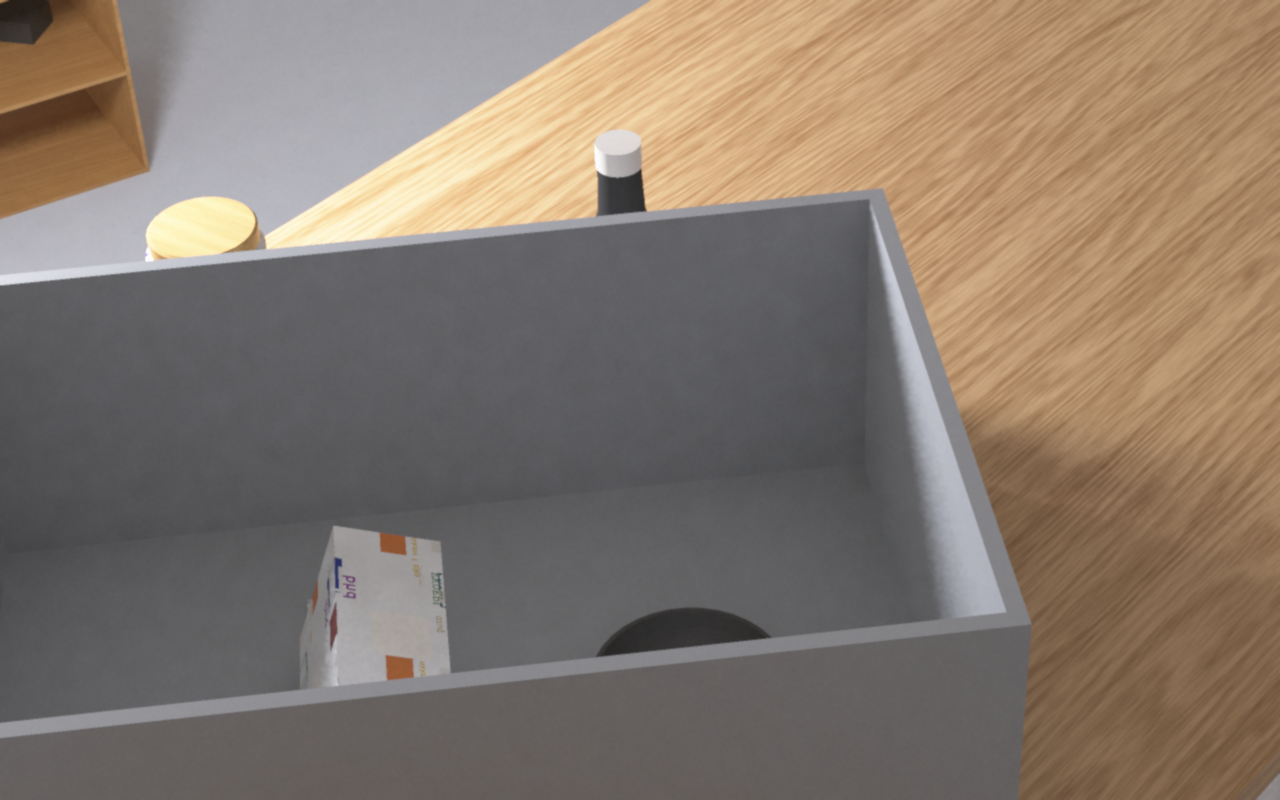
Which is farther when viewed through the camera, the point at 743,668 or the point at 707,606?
the point at 707,606

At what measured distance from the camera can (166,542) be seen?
5.506ft

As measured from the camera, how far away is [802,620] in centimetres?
159.5

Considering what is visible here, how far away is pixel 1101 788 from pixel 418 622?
413 millimetres

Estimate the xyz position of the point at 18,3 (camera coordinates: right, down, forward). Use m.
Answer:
(-0.830, -0.530, 3.357)

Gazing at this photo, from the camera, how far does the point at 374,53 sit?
141.19 inches

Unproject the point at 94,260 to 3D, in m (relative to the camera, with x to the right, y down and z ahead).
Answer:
(-0.697, -0.178, 3.214)

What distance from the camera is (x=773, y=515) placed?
167.4 cm

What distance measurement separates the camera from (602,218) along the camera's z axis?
61.89 inches

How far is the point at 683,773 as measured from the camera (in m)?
1.31

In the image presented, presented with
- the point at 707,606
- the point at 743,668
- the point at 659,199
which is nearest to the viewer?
the point at 743,668

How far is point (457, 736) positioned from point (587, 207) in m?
0.77

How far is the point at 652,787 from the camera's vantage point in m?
1.32

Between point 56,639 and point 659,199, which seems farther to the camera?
point 659,199

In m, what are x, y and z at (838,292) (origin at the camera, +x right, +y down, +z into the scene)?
(0.128, -0.069, 1.620)

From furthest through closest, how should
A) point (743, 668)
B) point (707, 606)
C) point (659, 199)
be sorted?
1. point (659, 199)
2. point (707, 606)
3. point (743, 668)

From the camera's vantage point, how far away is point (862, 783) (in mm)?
1334

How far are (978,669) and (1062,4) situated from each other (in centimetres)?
103.4

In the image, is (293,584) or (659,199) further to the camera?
(659,199)

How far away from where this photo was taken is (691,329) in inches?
63.96

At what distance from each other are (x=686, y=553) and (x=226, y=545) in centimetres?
30.7

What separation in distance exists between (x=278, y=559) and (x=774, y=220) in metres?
0.40

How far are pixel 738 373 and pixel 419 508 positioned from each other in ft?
0.77
